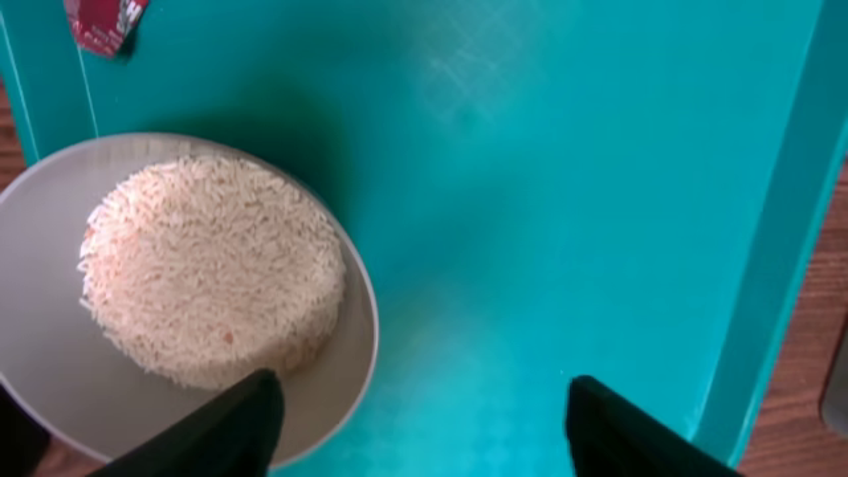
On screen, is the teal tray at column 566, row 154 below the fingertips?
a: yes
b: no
b

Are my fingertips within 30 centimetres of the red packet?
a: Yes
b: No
a

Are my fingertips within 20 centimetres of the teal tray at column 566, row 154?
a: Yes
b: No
a

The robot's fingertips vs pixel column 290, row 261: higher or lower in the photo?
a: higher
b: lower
b

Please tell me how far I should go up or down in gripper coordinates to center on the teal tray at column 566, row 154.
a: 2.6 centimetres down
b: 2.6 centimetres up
b

